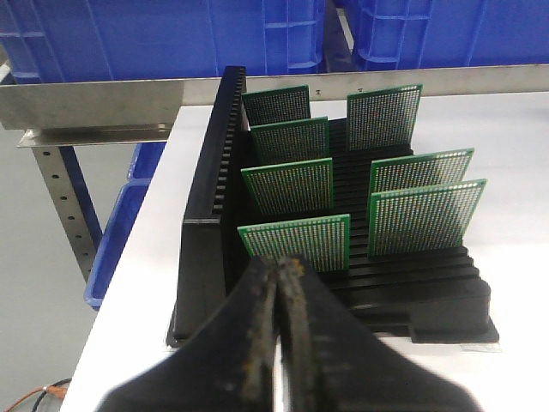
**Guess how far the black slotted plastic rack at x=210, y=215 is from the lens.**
9.1 inches

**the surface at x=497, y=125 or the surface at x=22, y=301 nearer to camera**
the surface at x=497, y=125

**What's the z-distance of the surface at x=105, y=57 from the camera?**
21.6 inches

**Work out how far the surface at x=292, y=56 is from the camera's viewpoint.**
21.9 inches

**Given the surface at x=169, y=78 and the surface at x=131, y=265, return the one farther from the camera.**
the surface at x=169, y=78

